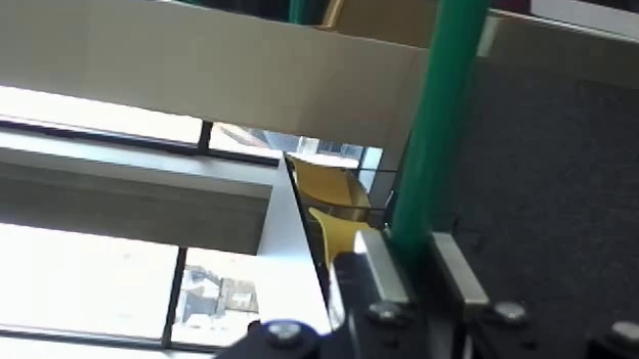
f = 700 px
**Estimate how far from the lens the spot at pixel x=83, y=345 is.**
About 4.44 metres.

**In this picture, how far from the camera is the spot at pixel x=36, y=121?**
3.84 metres.

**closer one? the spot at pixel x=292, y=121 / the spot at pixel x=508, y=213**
The spot at pixel x=508, y=213 is nearer.

